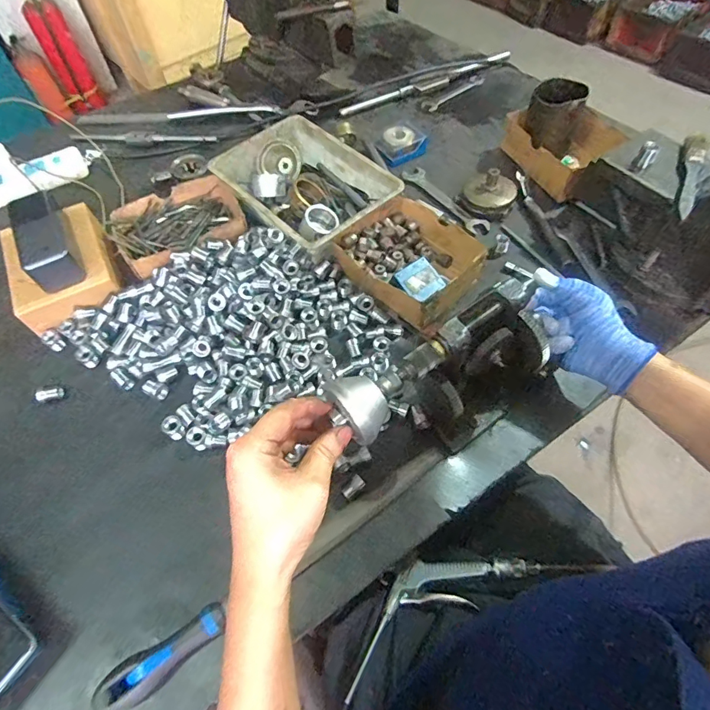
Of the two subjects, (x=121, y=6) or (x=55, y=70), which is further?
(x=55, y=70)

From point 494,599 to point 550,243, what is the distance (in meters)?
0.458

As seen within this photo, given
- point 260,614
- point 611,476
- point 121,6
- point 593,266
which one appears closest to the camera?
point 260,614

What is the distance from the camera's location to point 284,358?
0.533 m

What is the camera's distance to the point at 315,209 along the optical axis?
60.1 centimetres

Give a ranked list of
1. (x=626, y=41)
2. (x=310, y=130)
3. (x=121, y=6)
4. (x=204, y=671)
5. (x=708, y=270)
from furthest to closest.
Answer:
(x=626, y=41), (x=121, y=6), (x=310, y=130), (x=708, y=270), (x=204, y=671)

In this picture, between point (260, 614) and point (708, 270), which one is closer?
point (260, 614)

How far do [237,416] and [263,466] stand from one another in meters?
0.216

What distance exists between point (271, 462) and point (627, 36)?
2.547m

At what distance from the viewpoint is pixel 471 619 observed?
1.625ft

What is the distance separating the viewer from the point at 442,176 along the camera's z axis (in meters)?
0.730

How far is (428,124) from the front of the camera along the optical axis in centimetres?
80.0

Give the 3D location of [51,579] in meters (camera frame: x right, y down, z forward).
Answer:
(-0.285, 0.210, 0.415)

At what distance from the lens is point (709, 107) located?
1.903 metres

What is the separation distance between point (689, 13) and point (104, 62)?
2.607m

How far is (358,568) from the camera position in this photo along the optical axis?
42.6 cm

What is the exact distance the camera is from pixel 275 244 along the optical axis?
60.6cm

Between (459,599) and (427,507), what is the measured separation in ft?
0.476

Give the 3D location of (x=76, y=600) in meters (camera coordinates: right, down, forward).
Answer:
(-0.257, 0.226, 0.410)

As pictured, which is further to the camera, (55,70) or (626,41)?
(626,41)

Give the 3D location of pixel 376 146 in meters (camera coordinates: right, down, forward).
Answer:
(0.035, -0.358, 0.765)

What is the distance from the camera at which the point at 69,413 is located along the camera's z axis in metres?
0.523

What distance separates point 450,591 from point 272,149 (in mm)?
661
